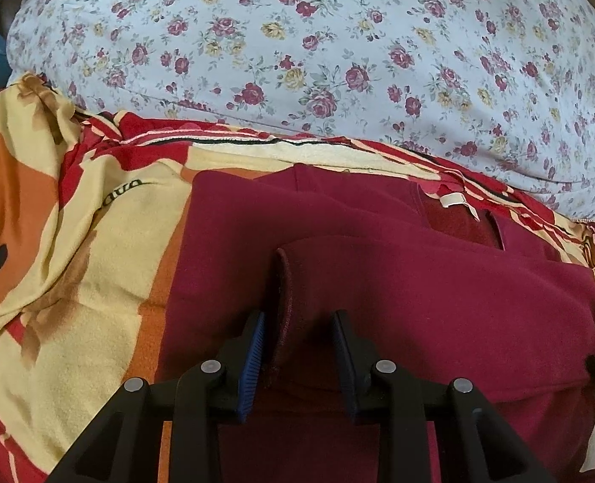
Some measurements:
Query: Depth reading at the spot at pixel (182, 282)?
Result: 4.8 in.
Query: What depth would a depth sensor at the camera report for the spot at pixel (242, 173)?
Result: 8.9 in.
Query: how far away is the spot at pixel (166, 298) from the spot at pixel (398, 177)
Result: 9.2 in.
